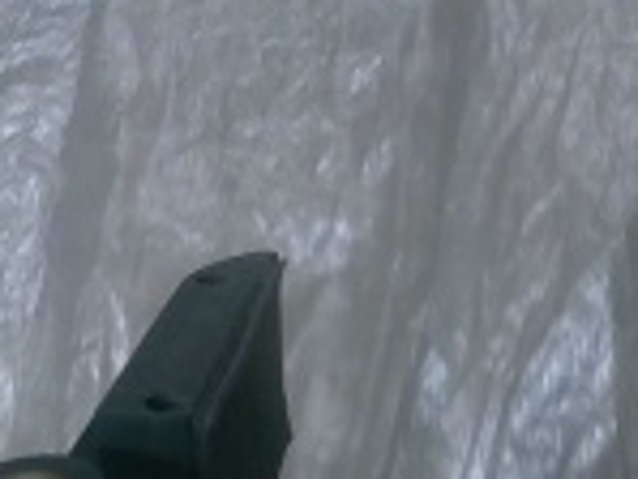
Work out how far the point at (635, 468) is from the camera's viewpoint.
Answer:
Approx. 11.7 cm.
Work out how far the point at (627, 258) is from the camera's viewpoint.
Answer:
Approx. 12.9 cm.
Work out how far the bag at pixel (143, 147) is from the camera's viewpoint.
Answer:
Approx. 17.0 cm.
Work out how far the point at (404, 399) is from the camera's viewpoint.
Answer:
Approx. 13.3 cm.
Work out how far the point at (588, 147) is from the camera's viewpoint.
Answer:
Approx. 13.9 cm.
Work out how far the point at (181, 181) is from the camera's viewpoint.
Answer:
Approx. 16.4 cm.
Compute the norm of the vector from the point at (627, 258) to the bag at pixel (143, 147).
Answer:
Approx. 8.7 cm.
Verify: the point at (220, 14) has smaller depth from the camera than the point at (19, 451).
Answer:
Nope.
